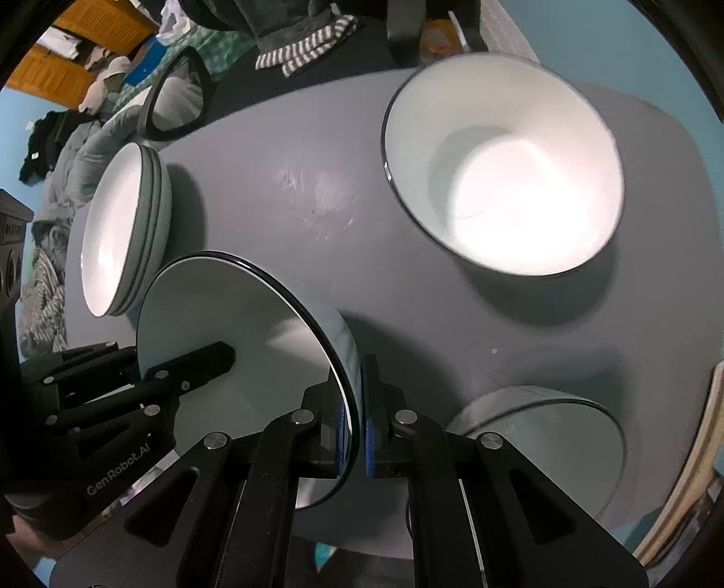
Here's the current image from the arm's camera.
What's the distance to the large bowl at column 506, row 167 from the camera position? About 0.128 metres
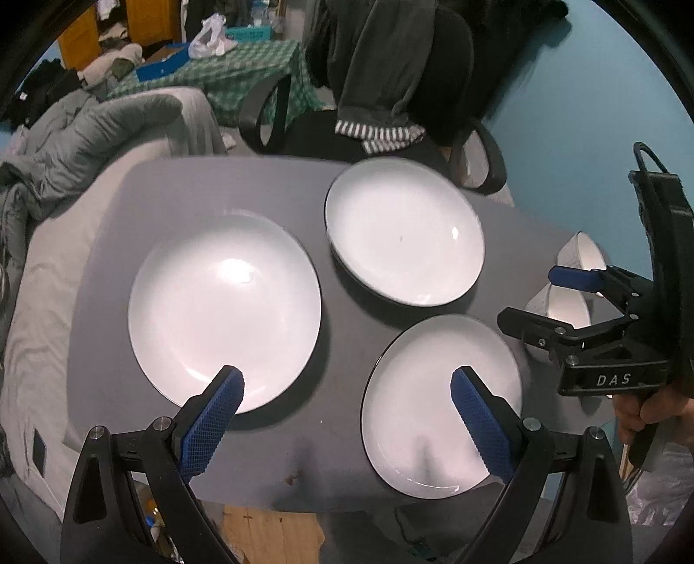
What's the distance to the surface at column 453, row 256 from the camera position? About 0.236 metres
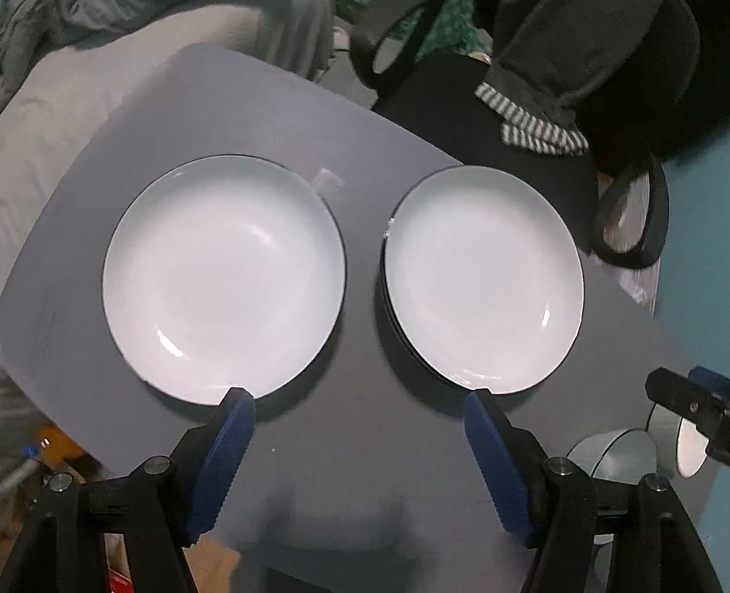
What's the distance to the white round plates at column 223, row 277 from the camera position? About 0.233 metres
